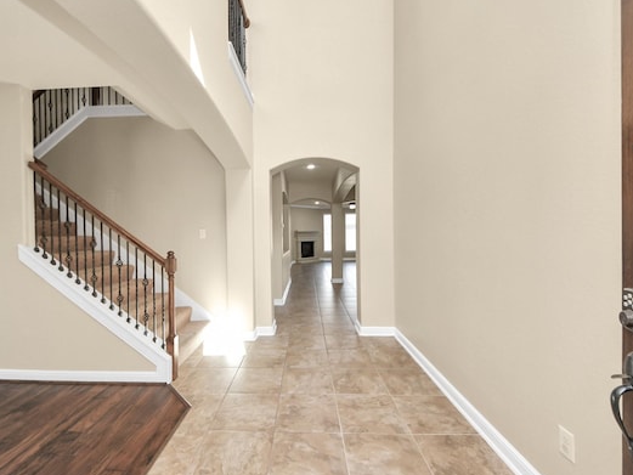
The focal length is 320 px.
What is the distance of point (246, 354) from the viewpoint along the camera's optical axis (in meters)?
3.57

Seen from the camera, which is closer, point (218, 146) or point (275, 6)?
point (218, 146)

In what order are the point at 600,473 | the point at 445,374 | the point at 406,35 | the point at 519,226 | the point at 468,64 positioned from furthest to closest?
the point at 406,35 > the point at 445,374 > the point at 468,64 > the point at 519,226 > the point at 600,473

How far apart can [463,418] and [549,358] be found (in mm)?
1023

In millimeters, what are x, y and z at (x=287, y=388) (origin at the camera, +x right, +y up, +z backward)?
(-266, -1302, -2793)

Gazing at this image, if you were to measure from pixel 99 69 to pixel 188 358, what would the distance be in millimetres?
2845

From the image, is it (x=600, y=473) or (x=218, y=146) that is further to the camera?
(x=218, y=146)

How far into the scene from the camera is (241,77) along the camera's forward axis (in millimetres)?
3255

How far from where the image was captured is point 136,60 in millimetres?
1579

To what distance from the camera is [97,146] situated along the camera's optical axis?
4.15m

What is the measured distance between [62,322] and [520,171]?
12.2ft

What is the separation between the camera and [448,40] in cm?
266

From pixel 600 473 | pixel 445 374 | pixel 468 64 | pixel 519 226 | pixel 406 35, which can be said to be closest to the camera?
pixel 600 473

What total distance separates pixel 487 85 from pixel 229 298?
338cm

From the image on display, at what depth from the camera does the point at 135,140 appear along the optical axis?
4168mm

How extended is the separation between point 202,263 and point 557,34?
13.0 feet

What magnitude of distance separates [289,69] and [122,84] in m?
2.11

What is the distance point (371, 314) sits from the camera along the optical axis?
4.27m

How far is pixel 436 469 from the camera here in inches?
75.0

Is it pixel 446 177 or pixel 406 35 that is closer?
pixel 446 177

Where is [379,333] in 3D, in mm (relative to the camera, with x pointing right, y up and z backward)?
(789, -1235, -4255)

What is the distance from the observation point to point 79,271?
11.2 ft

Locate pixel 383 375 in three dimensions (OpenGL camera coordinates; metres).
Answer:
(0.60, -1.29, -3.08)
